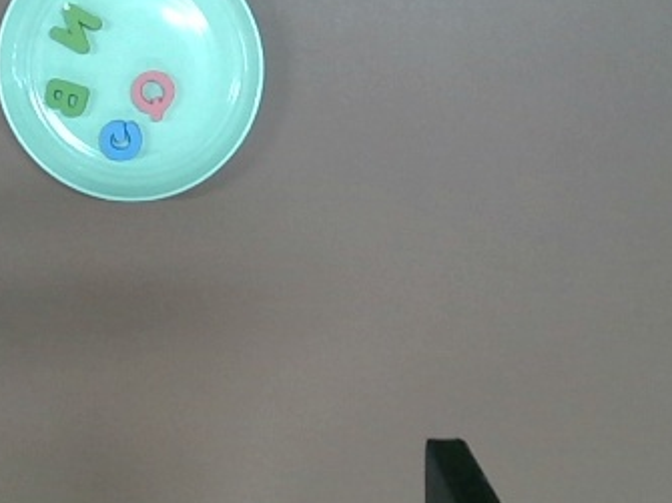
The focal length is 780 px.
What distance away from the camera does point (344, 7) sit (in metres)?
0.583

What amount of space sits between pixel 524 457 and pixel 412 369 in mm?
125

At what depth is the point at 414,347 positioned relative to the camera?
657mm

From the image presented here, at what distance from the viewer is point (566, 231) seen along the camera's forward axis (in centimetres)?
64.7

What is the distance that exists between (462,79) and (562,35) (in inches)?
3.31

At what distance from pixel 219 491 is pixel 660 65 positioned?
497 mm

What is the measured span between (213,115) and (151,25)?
8.3 centimetres

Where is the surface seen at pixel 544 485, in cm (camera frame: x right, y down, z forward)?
(17.3, 19.6, 70.1)

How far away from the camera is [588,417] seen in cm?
69.0

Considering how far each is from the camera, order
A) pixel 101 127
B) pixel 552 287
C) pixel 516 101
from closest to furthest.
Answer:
pixel 101 127 → pixel 516 101 → pixel 552 287

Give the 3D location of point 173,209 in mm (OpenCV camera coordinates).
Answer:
(-129, -33, 605)

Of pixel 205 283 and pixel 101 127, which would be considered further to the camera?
pixel 205 283

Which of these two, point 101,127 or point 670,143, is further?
point 670,143

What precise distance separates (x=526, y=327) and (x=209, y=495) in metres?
0.298

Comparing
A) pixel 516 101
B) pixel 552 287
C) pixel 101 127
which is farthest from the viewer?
pixel 552 287

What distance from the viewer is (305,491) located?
0.677 m

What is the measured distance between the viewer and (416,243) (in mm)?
635

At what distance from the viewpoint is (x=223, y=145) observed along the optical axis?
58.2 cm

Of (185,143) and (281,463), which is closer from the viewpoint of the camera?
(185,143)

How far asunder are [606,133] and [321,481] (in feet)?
1.206

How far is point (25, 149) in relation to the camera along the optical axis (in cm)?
57.9

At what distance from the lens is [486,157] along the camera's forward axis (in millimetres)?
625

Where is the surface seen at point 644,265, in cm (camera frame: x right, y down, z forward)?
(24.7, 0.9, 66.2)
